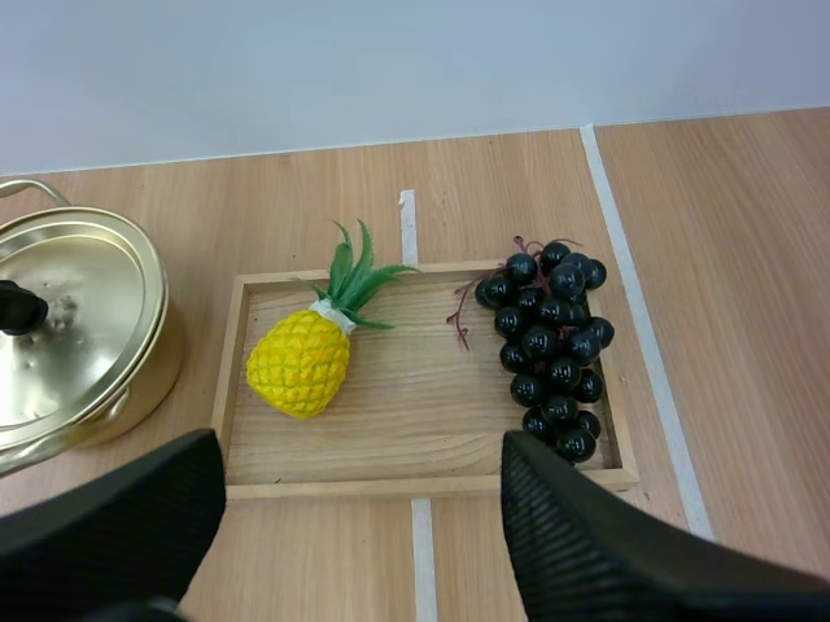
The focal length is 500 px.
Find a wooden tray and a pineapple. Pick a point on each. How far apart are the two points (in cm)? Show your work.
Wooden tray: pixel (422, 411), depth ~ 33.2 cm
Pineapple: pixel (298, 363), depth ~ 29.2 cm
Gap across the image ~ 8.0 cm
Depth gap = 33.2 - 29.2 = 4.0 cm
Straight-line distance = sqrt(gap across the image**2 + depth gap**2) = sqrt(8.0**2 + 4.0**2) = 8.9 cm
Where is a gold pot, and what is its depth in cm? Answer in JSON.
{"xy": [94, 336], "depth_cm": 30.3}
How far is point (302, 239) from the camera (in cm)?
41.6
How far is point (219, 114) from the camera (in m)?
0.425
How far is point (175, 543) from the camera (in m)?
0.093
